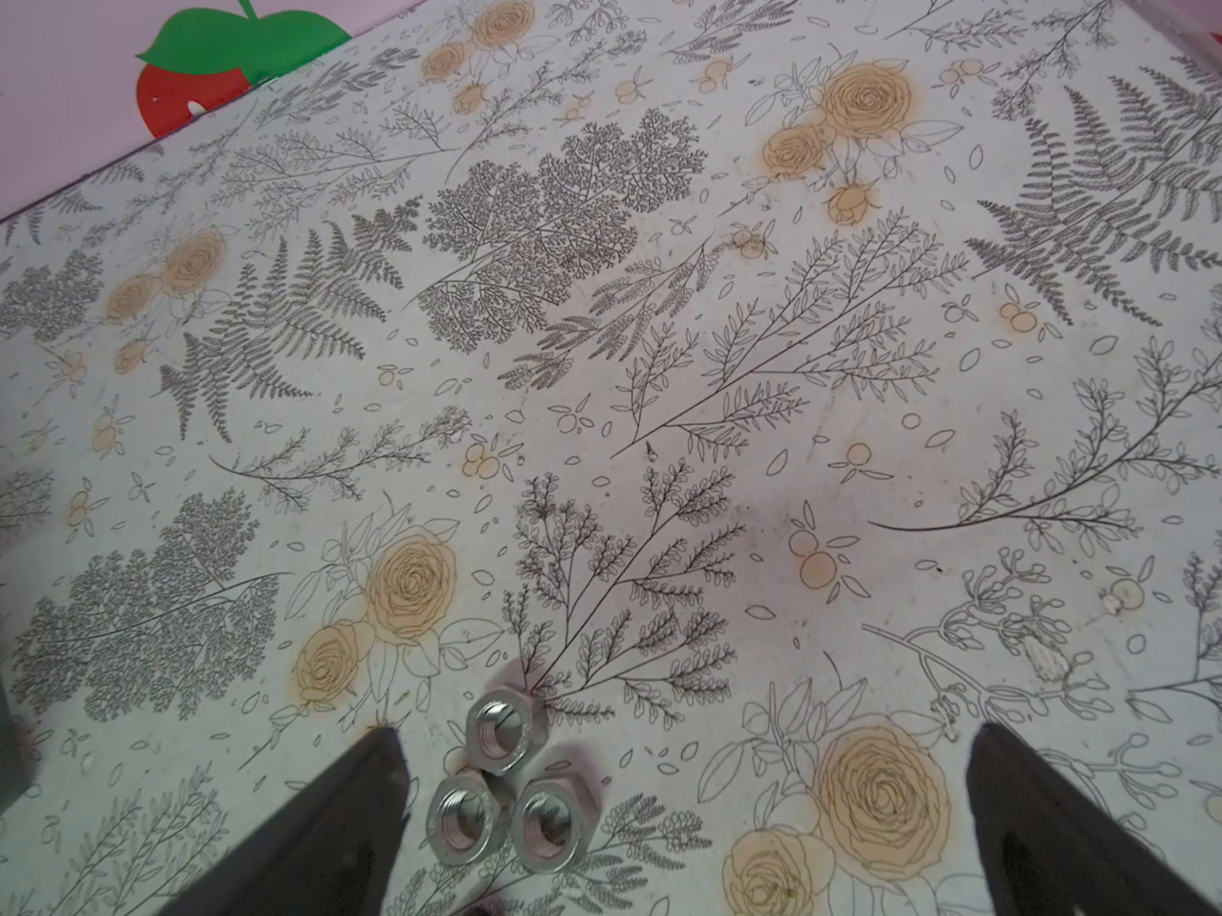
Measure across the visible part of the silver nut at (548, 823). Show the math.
True span ≈ 2.7 cm
Opposite edges: (512, 823), (597, 823)
Span in pixels = 597 − 512 = 85 px
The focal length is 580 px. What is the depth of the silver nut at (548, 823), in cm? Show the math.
Depth = focal length × true span / span in pixels = 580 × 2.7 / 85 = 18.4 cm
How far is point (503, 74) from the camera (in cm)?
32.9
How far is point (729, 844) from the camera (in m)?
0.18
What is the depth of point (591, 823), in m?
0.18
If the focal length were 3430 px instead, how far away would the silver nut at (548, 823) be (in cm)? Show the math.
Depth = focal length × true span / span in pixels = 3430 × 2.7 / 85 = 109.0 cm
